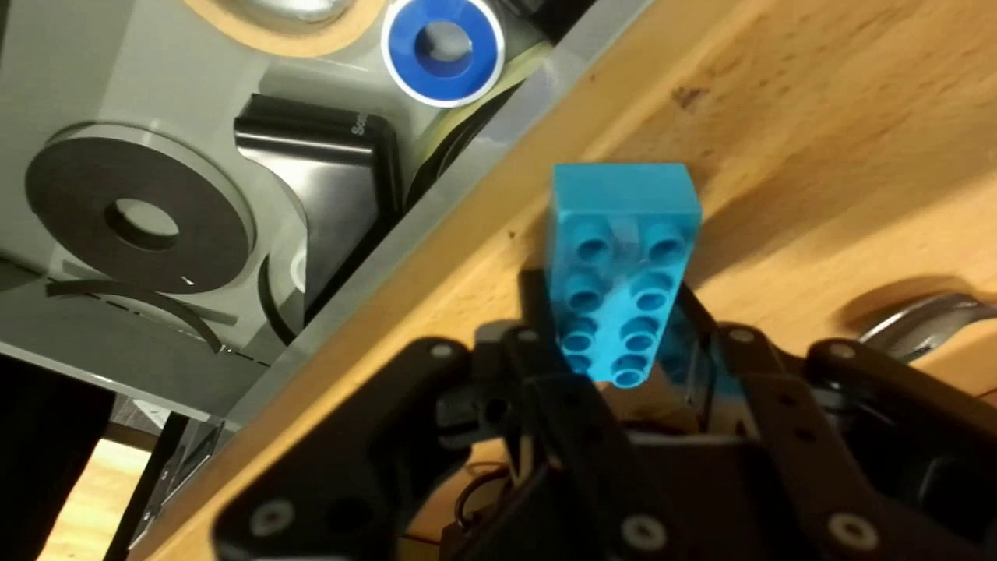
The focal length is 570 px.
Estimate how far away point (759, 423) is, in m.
0.090
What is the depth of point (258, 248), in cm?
40.5
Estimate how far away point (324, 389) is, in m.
0.245
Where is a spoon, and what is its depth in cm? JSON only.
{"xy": [922, 326], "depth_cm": 19.6}
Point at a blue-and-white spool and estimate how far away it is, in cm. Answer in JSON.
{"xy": [445, 82], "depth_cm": 30.4}
